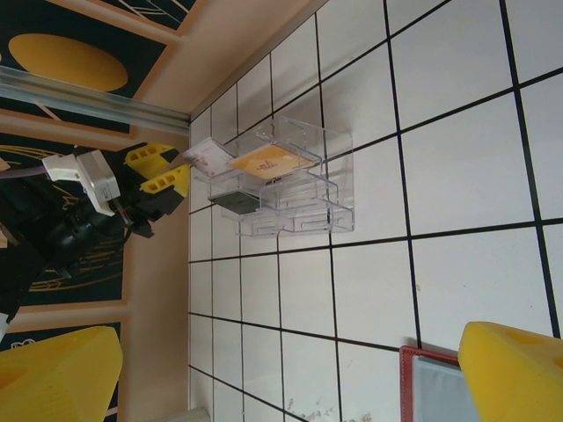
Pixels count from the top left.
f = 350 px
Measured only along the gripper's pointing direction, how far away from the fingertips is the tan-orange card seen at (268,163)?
27.9 cm
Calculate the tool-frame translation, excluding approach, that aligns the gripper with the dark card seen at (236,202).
left 6.0 cm, down 10.9 cm
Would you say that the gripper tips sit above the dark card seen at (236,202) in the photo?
no
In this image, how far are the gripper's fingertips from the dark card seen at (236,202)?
35.2 cm
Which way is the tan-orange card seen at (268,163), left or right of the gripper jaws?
left
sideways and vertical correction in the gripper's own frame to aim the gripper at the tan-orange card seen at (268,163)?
left 1.6 cm, down 4.1 cm
